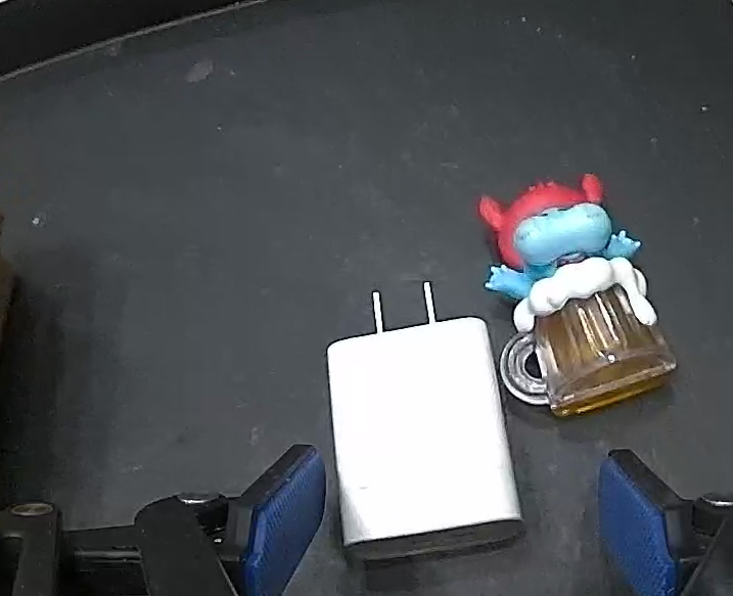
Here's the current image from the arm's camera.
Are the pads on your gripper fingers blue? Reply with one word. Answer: Yes
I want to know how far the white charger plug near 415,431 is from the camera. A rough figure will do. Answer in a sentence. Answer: That's 6 inches.
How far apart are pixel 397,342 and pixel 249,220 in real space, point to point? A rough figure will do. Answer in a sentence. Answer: My estimate is 3 inches.
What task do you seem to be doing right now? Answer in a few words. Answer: Probably reaching to grasp the charger
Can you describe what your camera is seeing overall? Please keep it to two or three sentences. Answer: A white two-prong charger plug lies on a dark, slightly speckled surface, next to a small toy figure with a red head and blue face coming out of a foamy beer mug. My two gripper fingers with blue pads are visible at the bottom of the view, on either side of the charger.
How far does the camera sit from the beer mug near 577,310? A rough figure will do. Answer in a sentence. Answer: I'd say 6 inches.
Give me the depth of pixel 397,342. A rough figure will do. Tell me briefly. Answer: 7 inches.
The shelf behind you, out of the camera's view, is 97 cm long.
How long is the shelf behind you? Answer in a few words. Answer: 97 cm
